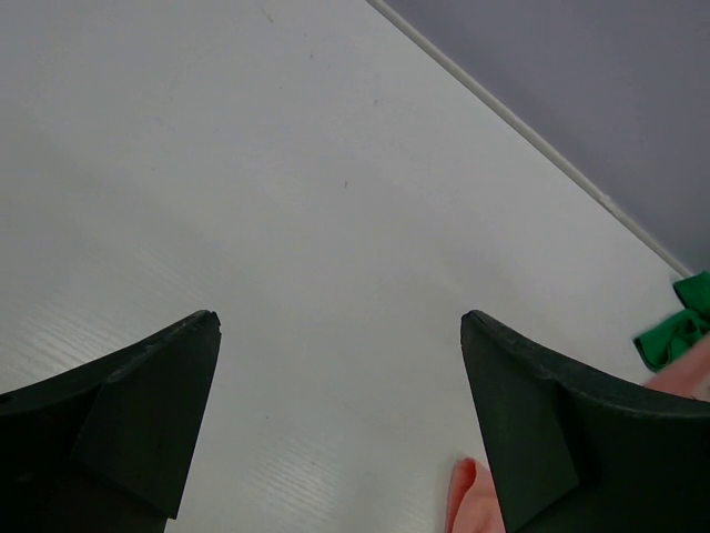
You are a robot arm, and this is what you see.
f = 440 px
distance camera to the spot at (x=636, y=494) = 6.1 cm
distance camera to the spot at (x=275, y=244) = 32.9 cm
distance camera to the spot at (x=328, y=89) = 41.4 cm
distance camera to the spot at (x=331, y=434) = 29.5 cm
